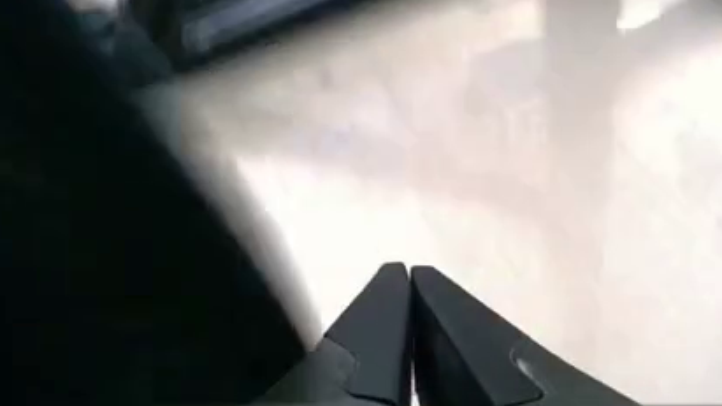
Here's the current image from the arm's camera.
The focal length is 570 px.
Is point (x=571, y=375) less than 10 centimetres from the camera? yes
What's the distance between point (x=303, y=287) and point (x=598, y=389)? 0.14 metres
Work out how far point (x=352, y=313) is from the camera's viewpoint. 0.08 metres
